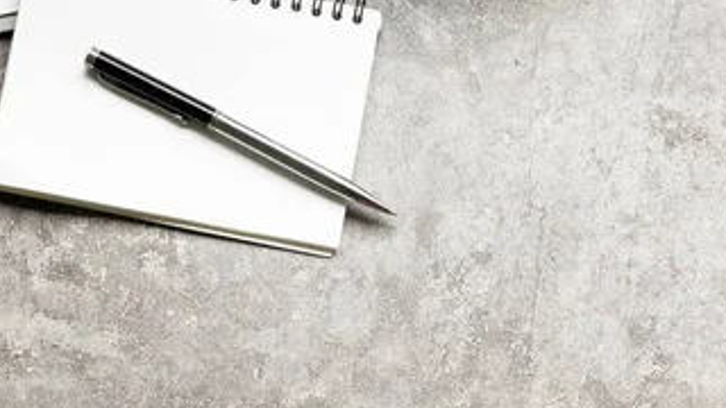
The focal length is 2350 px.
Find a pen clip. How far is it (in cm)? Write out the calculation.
Pixel: (141, 98)
Edges: (94, 71), (189, 123)
Size in pixels = sqrt((189 - 94)^2 + (123 - 71)^2) = 108 px
Physical size: about 4.4 cm
Distance from the camera = focal length * physical size / size in pixels = 2350 * 4.4 / 108 = 95.7 cm
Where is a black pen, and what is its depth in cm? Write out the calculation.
Pixel: (221, 125)
Edges: (87, 57), (391, 214)
Size in pixels = sqrt((391 - 87)^2 + (214 - 57)^2) = 342 px
Physical size: about 13.9 cm
Distance from the camera = focal length * physical size / size in pixels = 2350 * 13.9 / 342 = 95.5 cm
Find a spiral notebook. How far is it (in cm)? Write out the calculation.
Pixel: (203, 57)
Edges: (7, 66), (361, 121)
Size in pixels = sqrt((361 - 7)^2 + (121 - 66)^2) = 358 px
Physical size: about 14.7 cm
Distance from the camera = focal length * physical size / size in pixels = 2350 * 14.7 / 358 = 96.5 cm
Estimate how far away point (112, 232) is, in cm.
96.6
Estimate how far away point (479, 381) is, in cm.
97.4
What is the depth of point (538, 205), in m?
0.983
